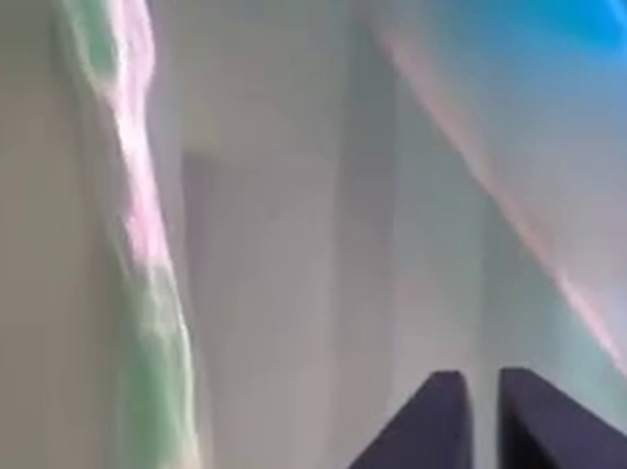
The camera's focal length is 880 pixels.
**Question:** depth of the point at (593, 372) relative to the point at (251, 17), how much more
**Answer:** 5.1 cm

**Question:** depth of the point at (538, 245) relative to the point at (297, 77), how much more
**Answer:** 3.2 cm

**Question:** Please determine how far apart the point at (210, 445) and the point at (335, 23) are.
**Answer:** 10.1 cm

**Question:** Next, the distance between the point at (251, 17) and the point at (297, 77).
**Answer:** 1.7 cm

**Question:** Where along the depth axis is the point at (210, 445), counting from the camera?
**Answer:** 19.8 cm

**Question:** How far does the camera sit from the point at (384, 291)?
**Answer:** 21.8 cm

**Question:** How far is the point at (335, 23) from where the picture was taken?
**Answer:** 20.7 cm

